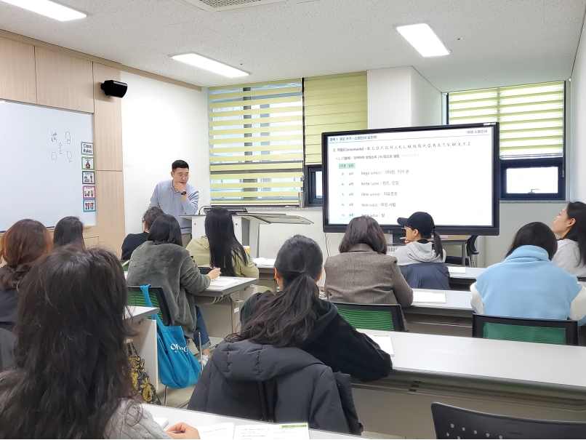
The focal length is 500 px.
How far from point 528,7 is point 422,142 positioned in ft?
5.06

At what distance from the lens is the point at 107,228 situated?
5473mm

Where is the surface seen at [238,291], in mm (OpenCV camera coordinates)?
(-419, 551, 3879)

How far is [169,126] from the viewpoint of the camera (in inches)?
253

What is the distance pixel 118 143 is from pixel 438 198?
11.5 ft

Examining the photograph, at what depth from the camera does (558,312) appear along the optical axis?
222cm

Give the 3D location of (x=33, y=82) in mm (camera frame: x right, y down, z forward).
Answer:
(-2391, -1264, 4613)

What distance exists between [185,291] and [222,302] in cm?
57

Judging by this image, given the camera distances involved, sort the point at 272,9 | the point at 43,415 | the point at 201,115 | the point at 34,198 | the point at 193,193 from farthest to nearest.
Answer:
the point at 201,115
the point at 193,193
the point at 34,198
the point at 272,9
the point at 43,415

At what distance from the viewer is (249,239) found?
489 centimetres

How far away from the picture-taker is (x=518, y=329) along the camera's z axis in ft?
6.75

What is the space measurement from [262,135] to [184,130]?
3.44 ft

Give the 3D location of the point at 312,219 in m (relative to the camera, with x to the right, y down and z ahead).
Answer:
(0.25, -0.01, 6.36)

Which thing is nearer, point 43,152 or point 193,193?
point 43,152

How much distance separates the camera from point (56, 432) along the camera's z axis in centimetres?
87

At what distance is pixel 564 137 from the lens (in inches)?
266

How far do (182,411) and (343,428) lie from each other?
0.46 m

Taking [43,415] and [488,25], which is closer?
[43,415]

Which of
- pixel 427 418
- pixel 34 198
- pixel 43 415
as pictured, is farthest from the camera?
pixel 34 198

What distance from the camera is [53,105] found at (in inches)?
190

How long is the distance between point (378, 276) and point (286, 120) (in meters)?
4.41

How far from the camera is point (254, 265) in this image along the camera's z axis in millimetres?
3961

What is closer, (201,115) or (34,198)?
(34,198)
